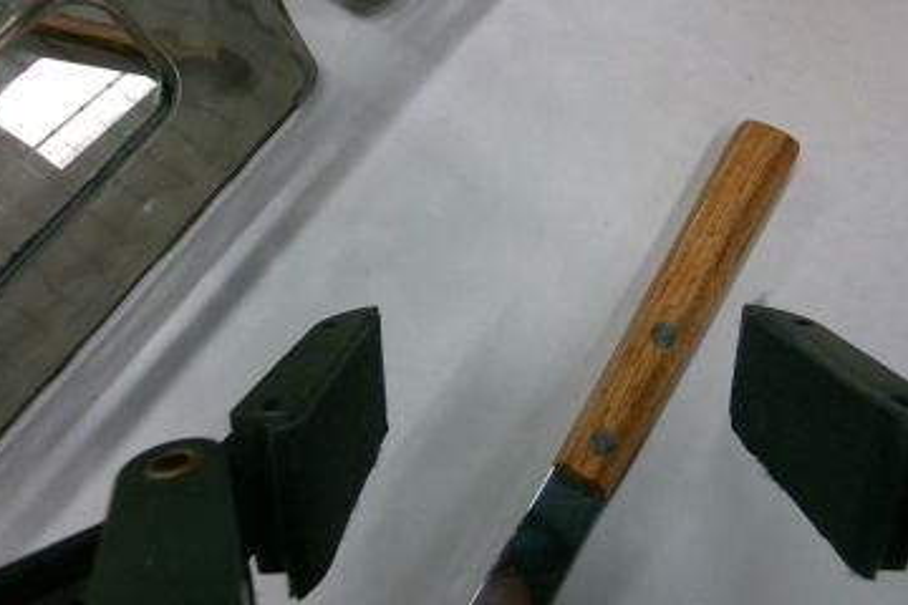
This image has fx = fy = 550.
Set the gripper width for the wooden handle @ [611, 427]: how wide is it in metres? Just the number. 0.015
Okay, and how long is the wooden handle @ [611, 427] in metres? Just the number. 0.096
